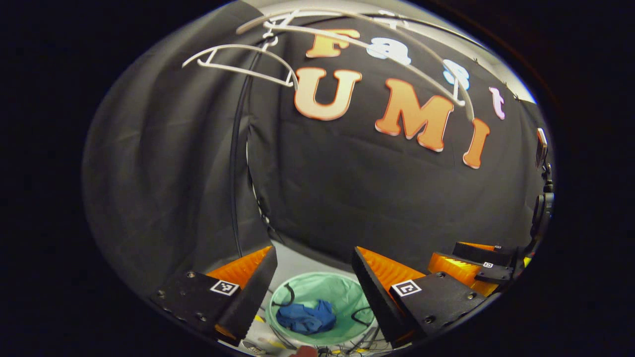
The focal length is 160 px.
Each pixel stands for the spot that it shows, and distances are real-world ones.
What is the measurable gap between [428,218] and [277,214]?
0.963 metres

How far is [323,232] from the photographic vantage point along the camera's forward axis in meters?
0.973

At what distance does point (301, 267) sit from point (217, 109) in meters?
1.191

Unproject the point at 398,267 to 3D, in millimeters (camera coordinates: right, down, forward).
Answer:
(69, 82, 102)

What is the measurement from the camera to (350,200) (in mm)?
818

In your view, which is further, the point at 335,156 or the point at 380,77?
the point at 335,156

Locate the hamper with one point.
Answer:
(342, 293)

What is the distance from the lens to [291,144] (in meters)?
0.788

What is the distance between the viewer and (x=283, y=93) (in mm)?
674

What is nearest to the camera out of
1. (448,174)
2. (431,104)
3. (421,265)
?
(431,104)

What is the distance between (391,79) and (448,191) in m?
0.672

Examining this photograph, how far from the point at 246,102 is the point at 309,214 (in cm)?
82.5

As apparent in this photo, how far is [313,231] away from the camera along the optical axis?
3.285ft

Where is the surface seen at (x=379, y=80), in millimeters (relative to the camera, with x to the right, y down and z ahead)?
(266, -484, 506)

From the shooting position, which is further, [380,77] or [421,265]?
[421,265]

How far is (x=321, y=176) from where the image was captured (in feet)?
2.660

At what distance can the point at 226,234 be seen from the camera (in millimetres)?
832

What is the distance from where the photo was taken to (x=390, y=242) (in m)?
0.864
